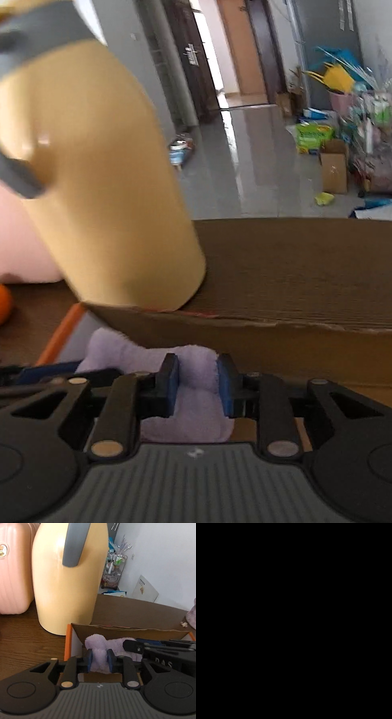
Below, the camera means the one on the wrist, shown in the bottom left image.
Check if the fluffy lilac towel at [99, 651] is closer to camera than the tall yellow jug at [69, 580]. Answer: yes
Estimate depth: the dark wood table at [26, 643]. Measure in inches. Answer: approximately 8.1 in
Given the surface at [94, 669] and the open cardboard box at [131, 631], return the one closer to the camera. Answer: the surface at [94, 669]
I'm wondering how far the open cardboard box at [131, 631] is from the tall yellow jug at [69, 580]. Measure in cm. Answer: approximately 14.5 cm
